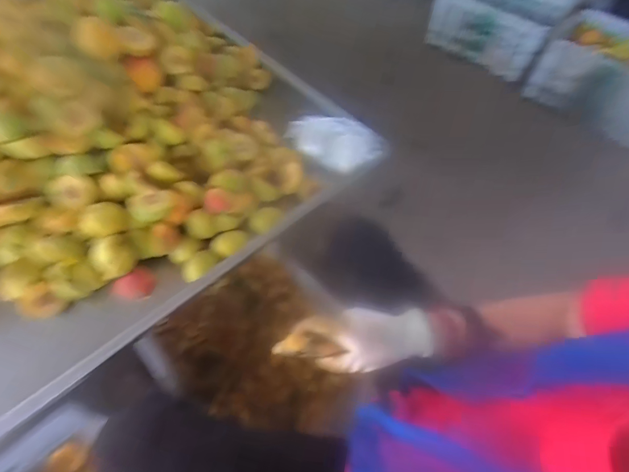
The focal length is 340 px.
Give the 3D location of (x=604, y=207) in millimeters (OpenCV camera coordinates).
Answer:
(1153, -112, 1352)

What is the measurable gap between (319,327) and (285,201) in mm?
330

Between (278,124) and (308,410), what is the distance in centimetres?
67.7

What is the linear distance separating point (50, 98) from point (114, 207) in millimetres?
225

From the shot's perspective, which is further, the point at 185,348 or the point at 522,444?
the point at 185,348

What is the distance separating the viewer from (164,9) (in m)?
0.762

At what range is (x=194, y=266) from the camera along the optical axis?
23.13 inches

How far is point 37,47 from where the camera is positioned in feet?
1.964

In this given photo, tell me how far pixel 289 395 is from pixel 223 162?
20.47 inches

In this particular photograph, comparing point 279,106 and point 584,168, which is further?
point 584,168

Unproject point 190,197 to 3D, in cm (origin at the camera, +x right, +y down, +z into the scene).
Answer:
(-22.6, -7.0, 61.8)

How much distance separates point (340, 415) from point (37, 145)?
2.460 feet

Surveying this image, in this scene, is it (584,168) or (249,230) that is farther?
(584,168)

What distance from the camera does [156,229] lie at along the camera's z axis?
58.8 centimetres

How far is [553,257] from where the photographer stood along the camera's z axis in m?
1.404

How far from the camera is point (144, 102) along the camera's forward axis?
674mm

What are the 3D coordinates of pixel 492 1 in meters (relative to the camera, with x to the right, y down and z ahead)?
(0.799, -1.052, 1.528)

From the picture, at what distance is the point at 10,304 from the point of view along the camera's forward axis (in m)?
0.551

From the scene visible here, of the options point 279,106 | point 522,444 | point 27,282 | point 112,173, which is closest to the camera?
point 522,444

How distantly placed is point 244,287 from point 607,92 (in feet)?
4.978

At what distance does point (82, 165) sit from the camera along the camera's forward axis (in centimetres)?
59.3

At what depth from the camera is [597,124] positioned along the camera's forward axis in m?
1.290

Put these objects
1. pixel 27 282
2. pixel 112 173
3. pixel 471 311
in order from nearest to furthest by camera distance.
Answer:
pixel 471 311, pixel 27 282, pixel 112 173
